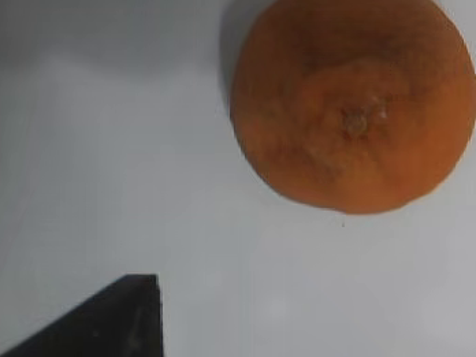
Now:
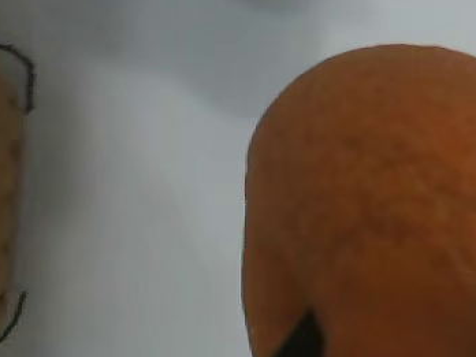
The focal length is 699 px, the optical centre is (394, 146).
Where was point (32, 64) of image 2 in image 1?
out of view
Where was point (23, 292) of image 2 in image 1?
out of view
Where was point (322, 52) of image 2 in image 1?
out of view
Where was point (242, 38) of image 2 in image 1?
out of view
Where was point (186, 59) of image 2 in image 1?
out of view
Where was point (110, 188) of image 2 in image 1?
out of view
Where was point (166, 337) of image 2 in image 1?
[13, 111]
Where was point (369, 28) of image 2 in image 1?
out of view
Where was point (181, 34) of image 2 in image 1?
out of view
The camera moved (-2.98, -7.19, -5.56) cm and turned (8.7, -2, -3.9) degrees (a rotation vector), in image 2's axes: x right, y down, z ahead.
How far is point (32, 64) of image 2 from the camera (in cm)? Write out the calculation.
Match in image 1: out of view, so can't triangulate
Depth by eye ≈ 34.3 cm
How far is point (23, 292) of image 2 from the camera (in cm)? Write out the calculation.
Match in image 1: out of view, so can't triangulate
Depth by eye ≈ 33.9 cm
